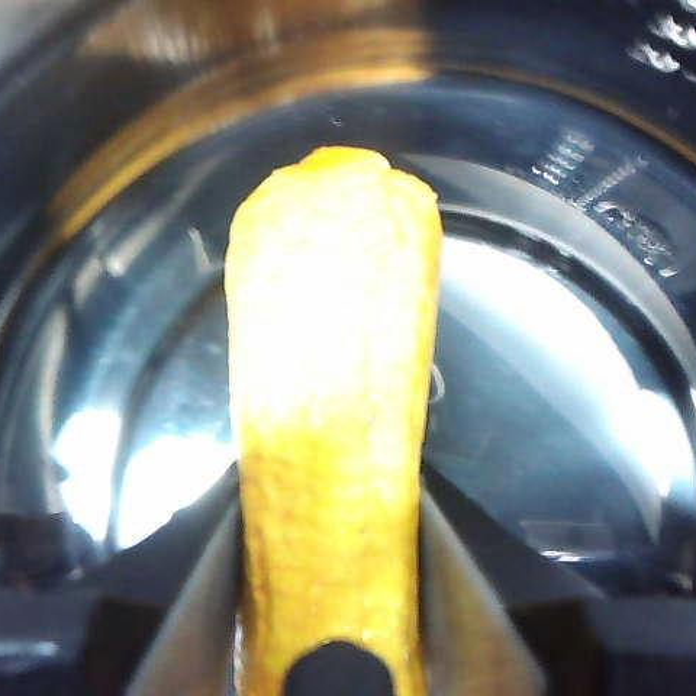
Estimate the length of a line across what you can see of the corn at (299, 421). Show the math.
Actual size ≈ 3.2 cm
Opposite edges: (232, 421), (425, 421)
Apparent size = 425 − 232 = 193 px
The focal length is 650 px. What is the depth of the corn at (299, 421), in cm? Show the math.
Distance from the camera = focal length × actual size ÷ apparent size = 650 × 3.2 ÷ 193 = 10.8 cm
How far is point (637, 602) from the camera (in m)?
0.065
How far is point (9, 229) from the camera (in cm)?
12.9
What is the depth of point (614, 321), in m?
0.174
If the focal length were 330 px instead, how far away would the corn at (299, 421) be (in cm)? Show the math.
Distance from the camera = focal length × actual size ÷ apparent size = 330 × 3.2 ÷ 193 = 5.5 cm
